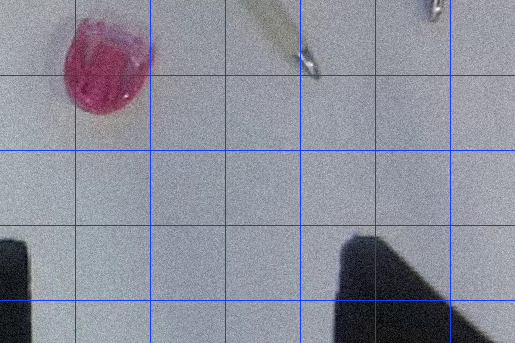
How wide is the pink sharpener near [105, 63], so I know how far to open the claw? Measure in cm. Roughly 4.0cm.
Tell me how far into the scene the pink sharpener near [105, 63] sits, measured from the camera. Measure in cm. Roughly 40.2cm.
